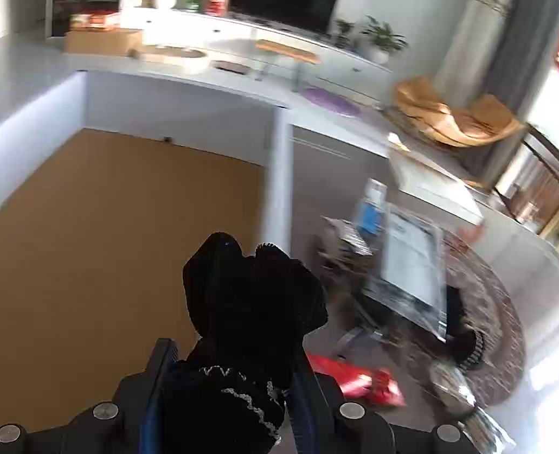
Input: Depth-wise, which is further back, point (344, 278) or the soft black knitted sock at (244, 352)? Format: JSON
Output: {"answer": "point (344, 278)"}
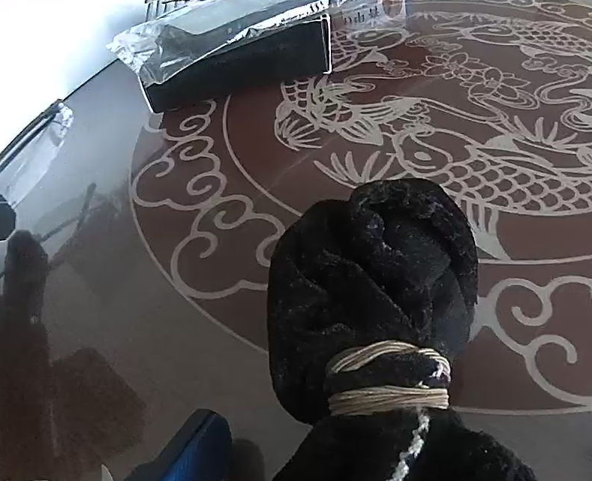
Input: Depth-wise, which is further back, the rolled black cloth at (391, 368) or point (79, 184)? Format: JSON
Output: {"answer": "point (79, 184)"}
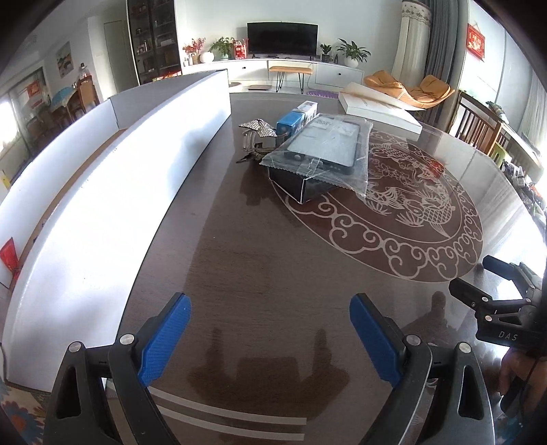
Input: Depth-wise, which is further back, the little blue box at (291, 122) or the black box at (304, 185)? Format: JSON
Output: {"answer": "little blue box"}
